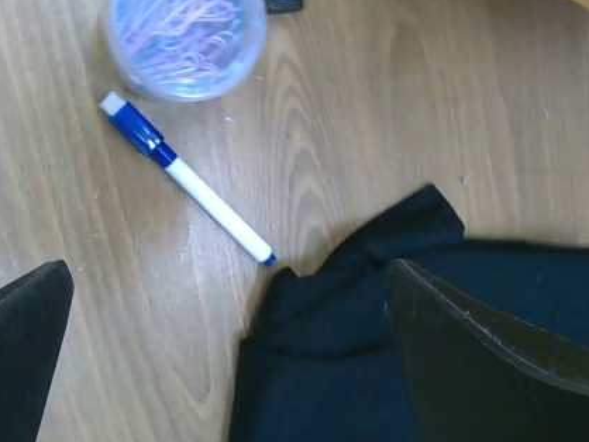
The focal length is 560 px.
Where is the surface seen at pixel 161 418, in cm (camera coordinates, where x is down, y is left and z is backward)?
(9.9, 6.7, -27.4)

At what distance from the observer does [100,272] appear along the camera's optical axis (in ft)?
0.82

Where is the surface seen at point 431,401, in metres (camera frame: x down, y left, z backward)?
(0.038, -0.028, -0.118)

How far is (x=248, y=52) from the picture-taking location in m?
0.21

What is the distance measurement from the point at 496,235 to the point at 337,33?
15.4 cm

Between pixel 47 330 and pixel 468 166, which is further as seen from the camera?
pixel 468 166

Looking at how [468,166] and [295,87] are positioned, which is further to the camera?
[468,166]

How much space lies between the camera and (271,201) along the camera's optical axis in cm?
27.8

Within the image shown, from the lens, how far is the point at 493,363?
8.9cm

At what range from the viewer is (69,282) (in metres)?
0.15

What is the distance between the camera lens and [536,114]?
1.093ft

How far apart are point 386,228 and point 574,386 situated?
8.83 inches

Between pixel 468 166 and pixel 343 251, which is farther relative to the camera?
pixel 468 166

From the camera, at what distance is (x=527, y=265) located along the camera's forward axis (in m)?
0.31

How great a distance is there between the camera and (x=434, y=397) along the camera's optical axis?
0.12m

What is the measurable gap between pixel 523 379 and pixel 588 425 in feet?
0.05

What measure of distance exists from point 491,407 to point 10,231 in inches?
8.37
